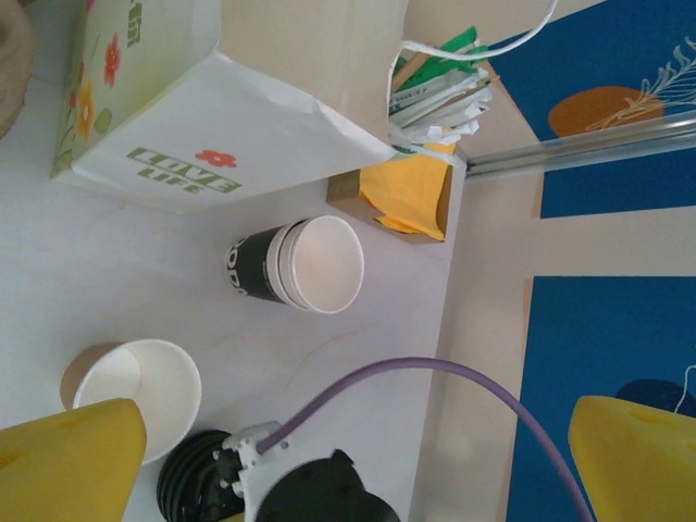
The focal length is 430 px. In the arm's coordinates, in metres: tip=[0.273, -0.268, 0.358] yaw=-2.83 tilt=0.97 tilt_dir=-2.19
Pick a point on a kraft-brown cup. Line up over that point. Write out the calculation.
Kraft-brown cup: pixel (152, 392)
Going straight down, the gripper lands at: (9, 330)
Error right in the image: about 0.096 m
Error up in the image: about -0.059 m
Image right, in the arm's axes = (cos(yaw), sin(yaw)) = (cos(-2.83), sin(-2.83)) = (-0.952, -0.307)
Image up, in the arm's axes = (-sin(yaw), cos(yaw)) = (0.307, -0.952)
Move = error right * image right + error up * image up = 0.096 * (-0.952, -0.307) + (-0.059) * (0.307, -0.952) = (-0.110, 0.027) m
Target = tip + move = (0.273, -0.268) + (-0.110, 0.027) = (0.163, -0.241) m
Length of the move = sqrt((-0.110)^2 + 0.027^2) = 0.113 m
Already lined up (within 0.02 m)? 0.113 >= 0.02, so no
